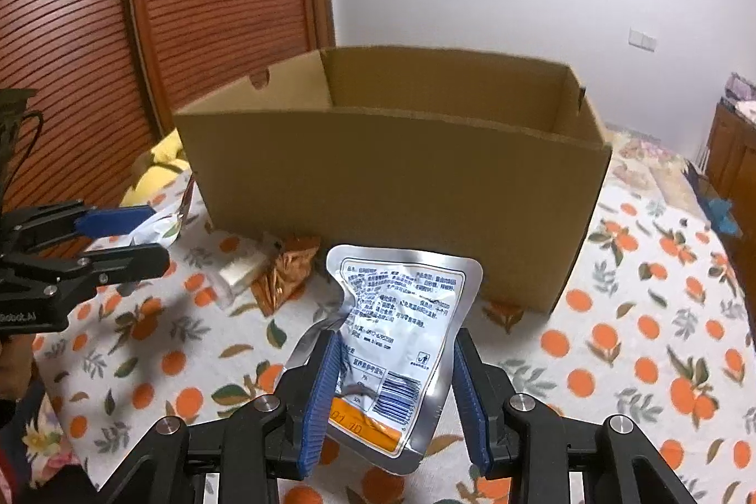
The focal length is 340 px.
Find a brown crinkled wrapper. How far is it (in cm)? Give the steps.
Location: (292, 265)
Edge pixels: (259, 307), (312, 236)
Span in pixels = sqrt((312 - 259)^2 + (307 - 236)^2) = 89 px
Actual span: about 6.5 cm
Depth = focal length * actual span / span in pixels = 340 * 6.5 / 89 = 24.8 cm
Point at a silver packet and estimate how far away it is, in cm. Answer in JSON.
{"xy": [408, 303], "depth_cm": 12.2}
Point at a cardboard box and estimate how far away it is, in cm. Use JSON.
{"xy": [479, 155], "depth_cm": 15.5}
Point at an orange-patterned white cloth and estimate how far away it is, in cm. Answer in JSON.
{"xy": [645, 335], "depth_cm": 18.6}
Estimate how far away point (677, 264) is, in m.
0.232
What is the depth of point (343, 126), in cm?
17.1
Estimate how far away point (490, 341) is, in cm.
20.0
